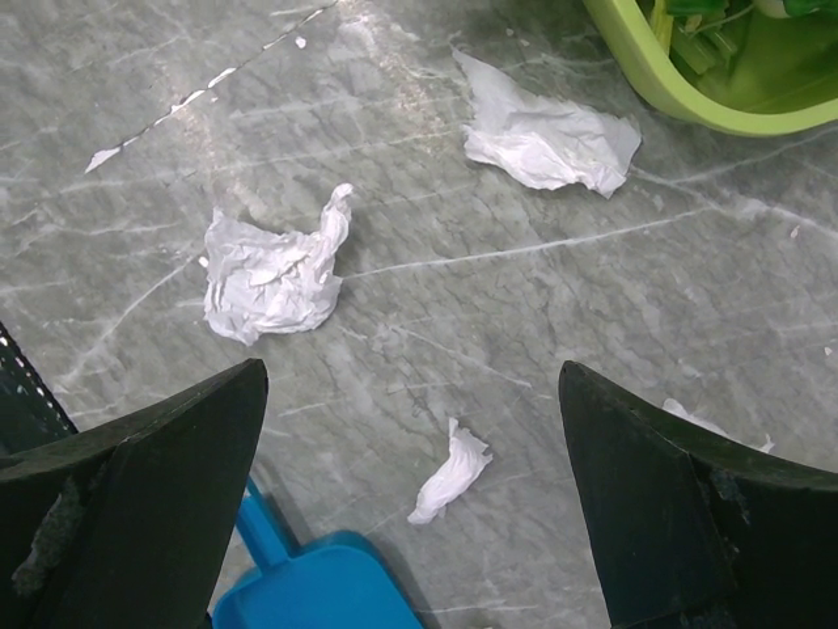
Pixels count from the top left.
Operator: fingertips short of the green tray at pixel <781, 88> after moving the gripper 9 cm forward? Answer yes or no.
Robot: Yes.
Operator: Moving the blue dustpan at pixel <333, 583> horizontally to reach the green tray at pixel <781, 88>: right or left?
Robot: Right.
Operator: Given the green tray at pixel <781, 88>, is the blue dustpan at pixel <333, 583> down or up from it in the picture?
Robot: Down.
